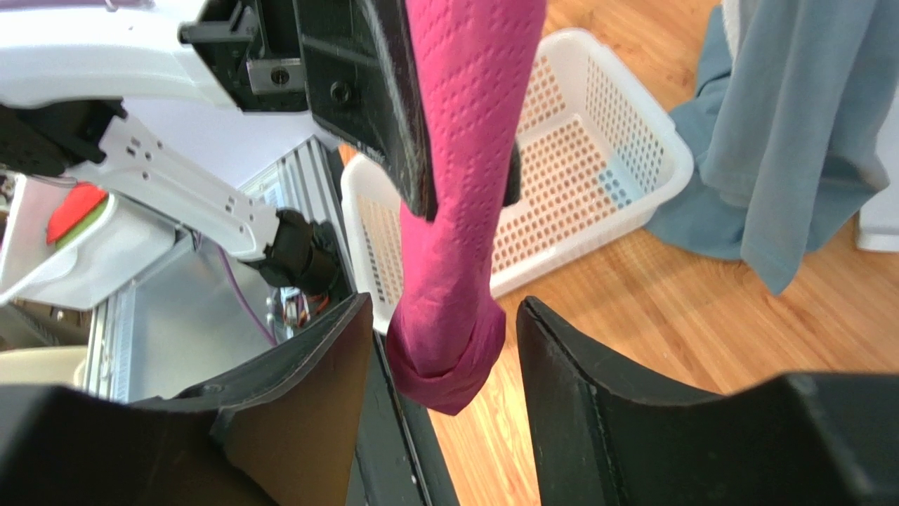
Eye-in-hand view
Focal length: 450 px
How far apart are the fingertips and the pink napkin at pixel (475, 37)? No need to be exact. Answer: 10 cm
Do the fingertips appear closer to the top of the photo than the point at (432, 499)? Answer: yes
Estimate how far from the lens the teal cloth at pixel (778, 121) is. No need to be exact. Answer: 23 cm
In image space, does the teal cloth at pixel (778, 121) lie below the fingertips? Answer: no
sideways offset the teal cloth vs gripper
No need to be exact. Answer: 17 cm to the right
